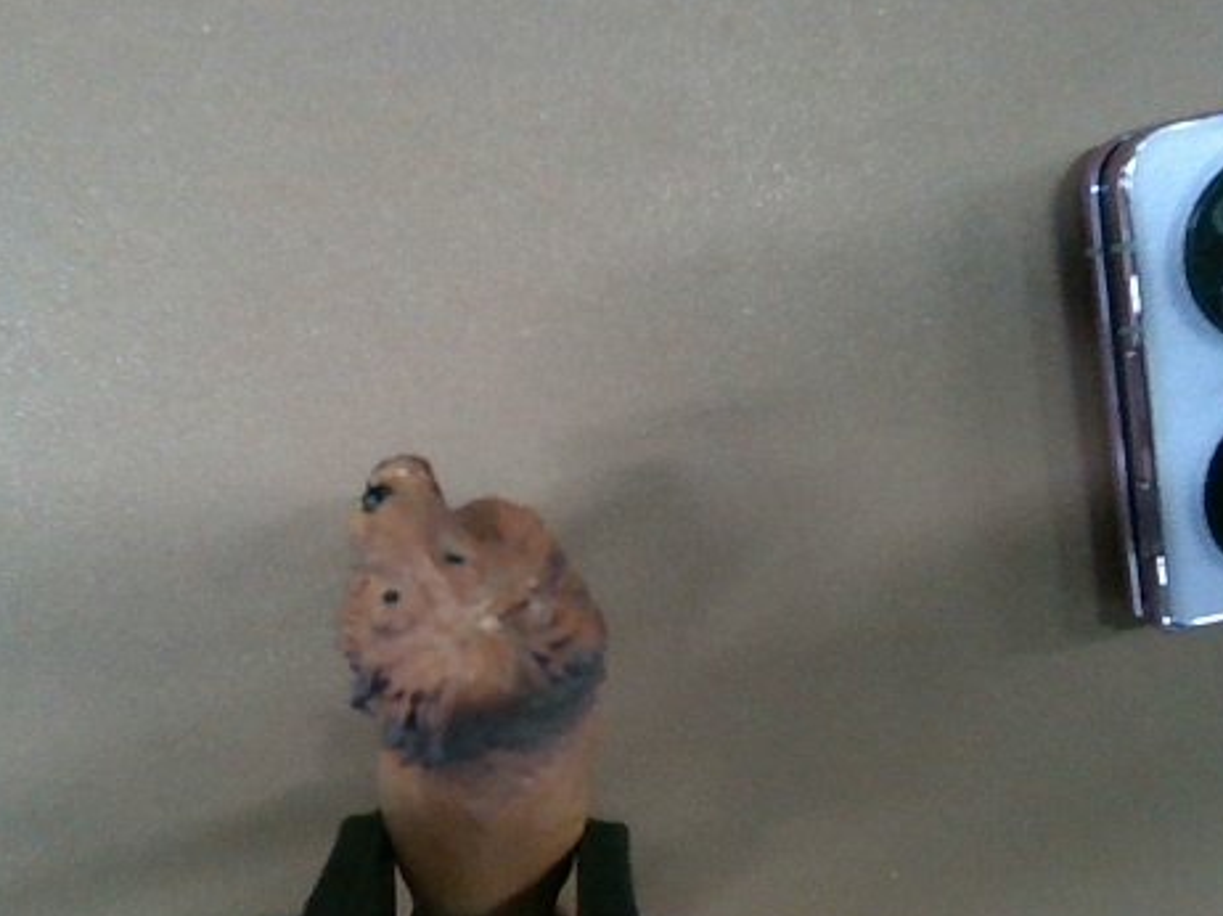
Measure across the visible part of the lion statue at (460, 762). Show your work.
Physical size: about 3.0 cm
Endpoints: (378, 781), (595, 733)
Apparent size = sqrt((595 - 378)^2 + (781 - 733)^2) = 222 px
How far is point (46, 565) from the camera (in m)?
0.178
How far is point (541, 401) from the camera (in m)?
0.177
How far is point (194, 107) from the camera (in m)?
0.166
